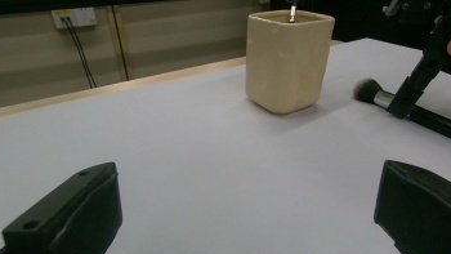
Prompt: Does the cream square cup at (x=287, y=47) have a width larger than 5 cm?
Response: yes

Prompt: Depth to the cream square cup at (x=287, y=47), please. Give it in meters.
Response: 0.301 m

